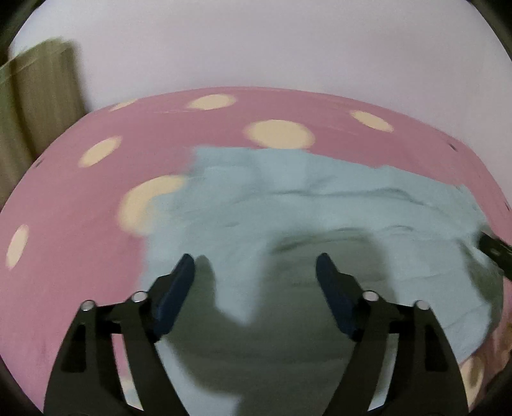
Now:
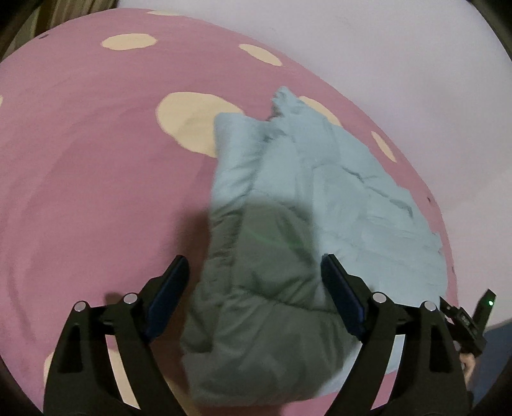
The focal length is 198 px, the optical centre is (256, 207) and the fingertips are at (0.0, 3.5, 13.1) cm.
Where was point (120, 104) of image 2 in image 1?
[97, 218]
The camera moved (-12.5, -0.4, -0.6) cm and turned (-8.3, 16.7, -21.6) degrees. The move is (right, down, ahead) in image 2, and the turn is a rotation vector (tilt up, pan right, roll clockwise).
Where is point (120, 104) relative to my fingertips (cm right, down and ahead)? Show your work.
Match in image 1: (97, 218)
Lens distortion: too large to triangulate
Estimated depth ≈ 14.7 cm
Right of the camera ≈ -14.0 cm
Down from the camera ≈ -10.6 cm
From the fingertips = (right, down, depth) - fingertips = (-14.0, -10.6, 14.7) - (0.0, 3.5, 13.1) = (-14.0, -14.1, 1.6) cm
Between the fingers? no
